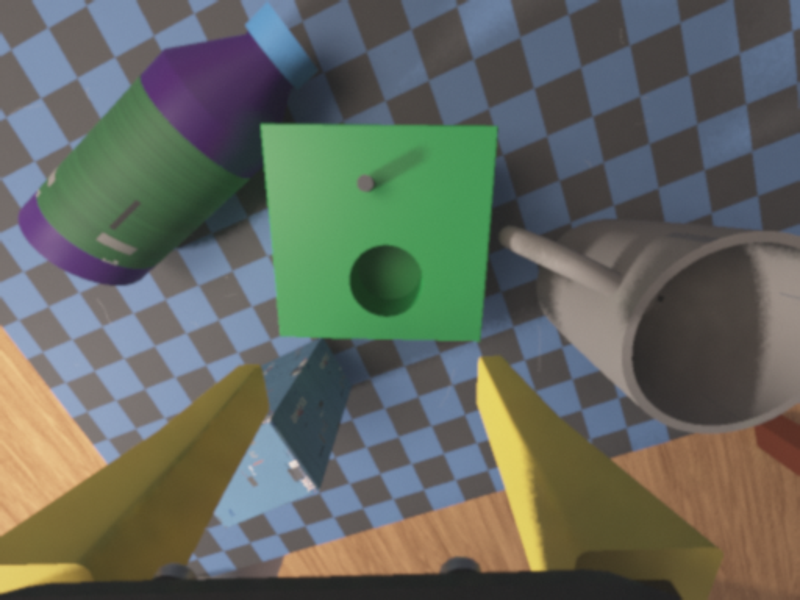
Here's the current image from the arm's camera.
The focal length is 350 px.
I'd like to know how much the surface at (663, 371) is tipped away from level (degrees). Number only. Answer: 89
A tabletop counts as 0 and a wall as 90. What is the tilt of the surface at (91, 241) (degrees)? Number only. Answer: 25
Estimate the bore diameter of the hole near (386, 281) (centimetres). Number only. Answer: 3.1
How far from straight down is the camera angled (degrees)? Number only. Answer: 17
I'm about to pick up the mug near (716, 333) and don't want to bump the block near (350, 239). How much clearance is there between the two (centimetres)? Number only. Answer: 0.9
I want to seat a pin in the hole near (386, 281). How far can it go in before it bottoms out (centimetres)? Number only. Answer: 2.7
